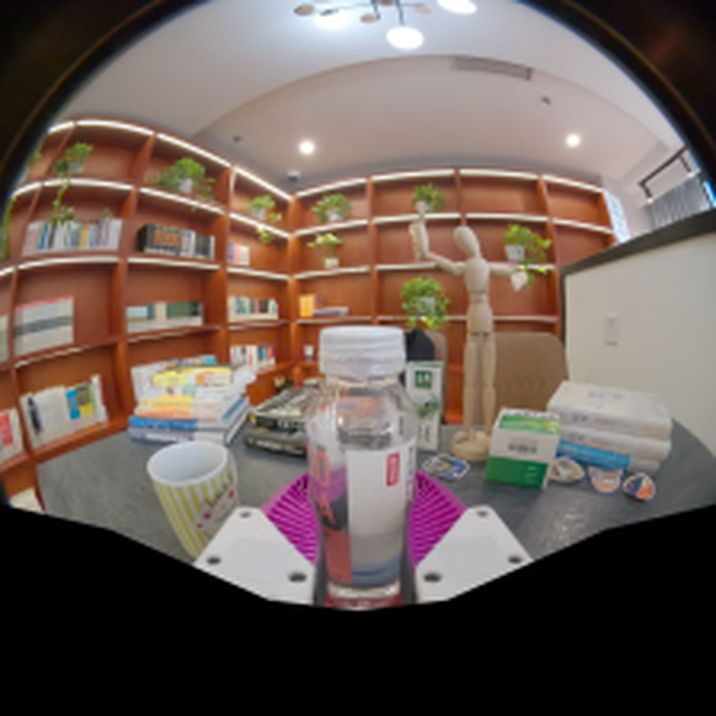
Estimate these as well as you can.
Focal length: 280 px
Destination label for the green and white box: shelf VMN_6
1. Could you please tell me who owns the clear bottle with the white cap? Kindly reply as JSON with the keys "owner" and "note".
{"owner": null, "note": "I'm sorry, the photo can't show who owns the bottle."}
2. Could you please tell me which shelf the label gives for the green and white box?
Shelf VMN_6
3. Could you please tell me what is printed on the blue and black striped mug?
Sorry, the mug's stripes are yellow and white.
4. How far is pixel x=369, y=302 from me, looking through this camera in m?
approx. 2.53 m
5. which is deeper the patterned paper cup at x=193, y=493 or pixel x=503, y=519
pixel x=503, y=519
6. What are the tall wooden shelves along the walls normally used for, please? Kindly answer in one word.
Storage
7. please estimate depth for the wooden mannequin at x=477, y=321
(in m)
approx. 0.35 m
8. Need the farther of pixel x=404, y=516 and pixel x=174, y=289 from the camera.
pixel x=174, y=289
